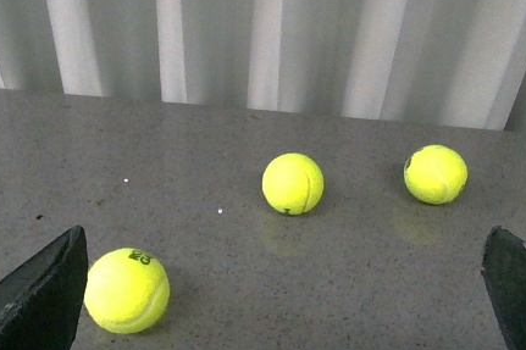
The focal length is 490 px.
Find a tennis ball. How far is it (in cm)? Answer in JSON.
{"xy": [126, 292], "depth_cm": 36.6}
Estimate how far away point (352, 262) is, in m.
0.480
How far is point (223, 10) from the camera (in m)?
0.682
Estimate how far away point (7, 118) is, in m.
0.689
